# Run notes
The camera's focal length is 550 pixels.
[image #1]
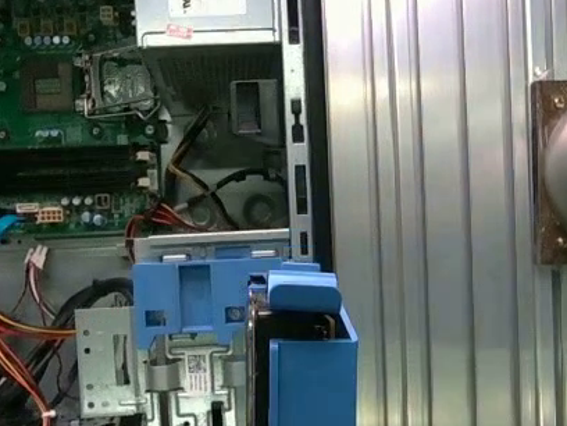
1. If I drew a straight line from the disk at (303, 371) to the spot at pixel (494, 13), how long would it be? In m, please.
0.466
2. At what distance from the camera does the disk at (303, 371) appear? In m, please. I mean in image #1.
0.122
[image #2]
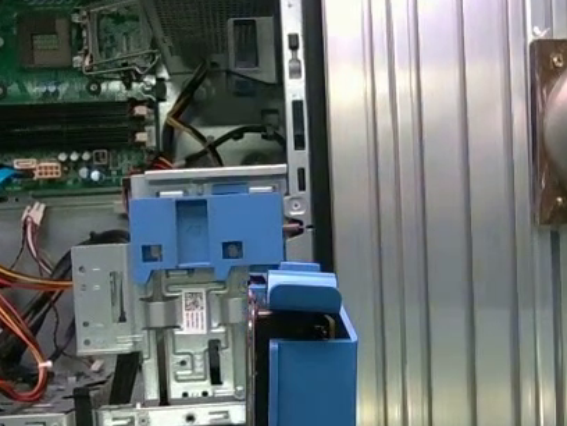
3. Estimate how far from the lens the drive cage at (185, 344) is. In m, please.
0.295
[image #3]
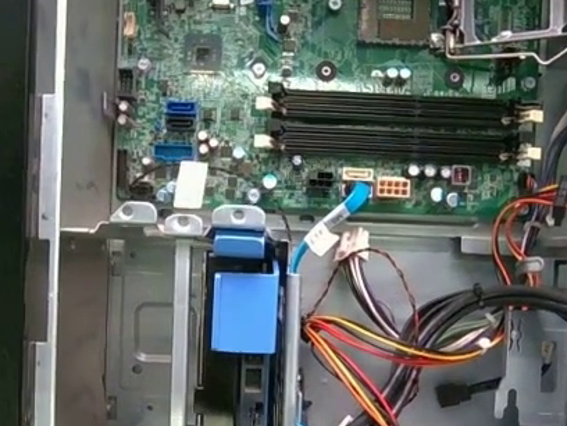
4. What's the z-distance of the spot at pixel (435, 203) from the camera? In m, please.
0.325
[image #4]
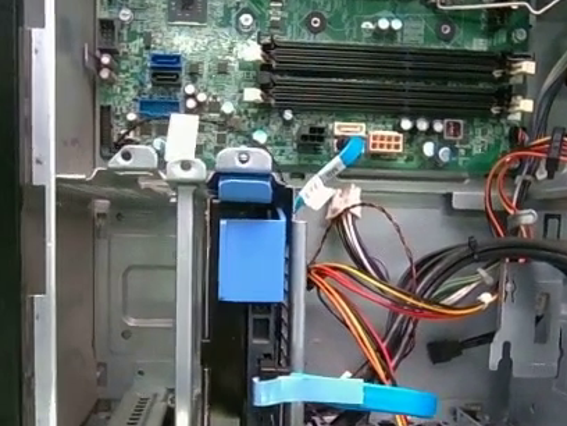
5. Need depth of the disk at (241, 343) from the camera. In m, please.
0.176
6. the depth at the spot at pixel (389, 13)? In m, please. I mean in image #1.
0.492
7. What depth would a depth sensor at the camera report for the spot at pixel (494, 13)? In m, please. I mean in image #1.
0.499
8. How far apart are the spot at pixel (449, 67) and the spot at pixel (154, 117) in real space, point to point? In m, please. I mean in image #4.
0.167
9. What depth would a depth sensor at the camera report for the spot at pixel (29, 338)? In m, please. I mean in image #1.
0.391
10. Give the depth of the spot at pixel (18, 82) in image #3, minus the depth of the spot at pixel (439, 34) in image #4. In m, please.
-0.164
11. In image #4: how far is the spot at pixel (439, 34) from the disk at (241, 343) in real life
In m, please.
0.231
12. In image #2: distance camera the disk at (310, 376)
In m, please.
0.121
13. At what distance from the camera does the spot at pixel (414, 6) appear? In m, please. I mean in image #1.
0.494
